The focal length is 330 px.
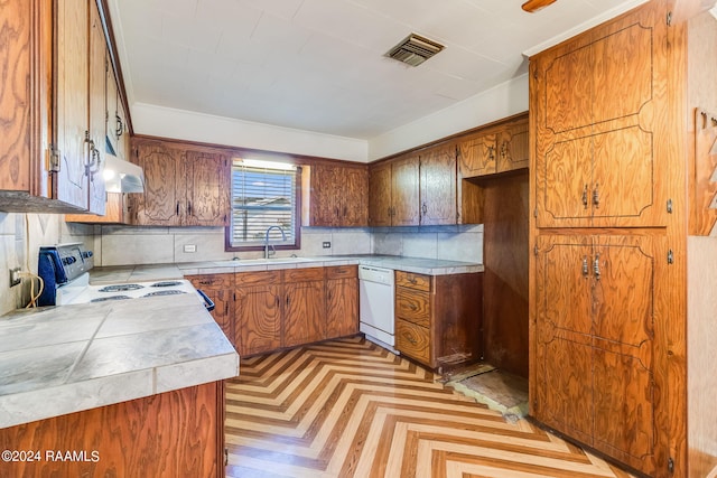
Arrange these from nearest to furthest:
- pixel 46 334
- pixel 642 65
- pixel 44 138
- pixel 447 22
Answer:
pixel 44 138 → pixel 46 334 → pixel 642 65 → pixel 447 22

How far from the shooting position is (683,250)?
1.56 metres

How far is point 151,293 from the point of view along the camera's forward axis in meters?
1.90

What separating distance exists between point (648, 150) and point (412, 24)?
1.45 meters

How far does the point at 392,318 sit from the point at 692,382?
2.22m

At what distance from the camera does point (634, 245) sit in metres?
1.73

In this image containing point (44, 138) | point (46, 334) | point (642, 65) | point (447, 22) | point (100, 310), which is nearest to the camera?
point (44, 138)

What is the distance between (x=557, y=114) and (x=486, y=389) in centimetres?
208

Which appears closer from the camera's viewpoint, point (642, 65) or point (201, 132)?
point (642, 65)

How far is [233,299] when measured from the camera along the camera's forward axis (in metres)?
3.22

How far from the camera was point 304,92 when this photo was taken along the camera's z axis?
2.96 metres

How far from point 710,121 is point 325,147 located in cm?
345

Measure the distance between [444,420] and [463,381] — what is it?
2.16 feet

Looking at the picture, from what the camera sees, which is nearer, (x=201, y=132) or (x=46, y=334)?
(x=46, y=334)

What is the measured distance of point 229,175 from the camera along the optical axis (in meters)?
3.54

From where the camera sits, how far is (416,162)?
3.66 meters

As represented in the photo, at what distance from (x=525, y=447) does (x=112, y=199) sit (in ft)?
10.6

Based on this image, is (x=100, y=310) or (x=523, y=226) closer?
(x=100, y=310)

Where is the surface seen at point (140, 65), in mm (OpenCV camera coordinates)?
(-1611, -1283, 2473)

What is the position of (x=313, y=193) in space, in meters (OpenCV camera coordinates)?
(-0.55, -0.56, 4.05)

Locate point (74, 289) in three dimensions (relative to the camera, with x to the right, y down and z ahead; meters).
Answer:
(-1.54, 0.27, 1.82)

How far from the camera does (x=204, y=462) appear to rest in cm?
90

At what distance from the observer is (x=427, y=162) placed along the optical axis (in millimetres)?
3514
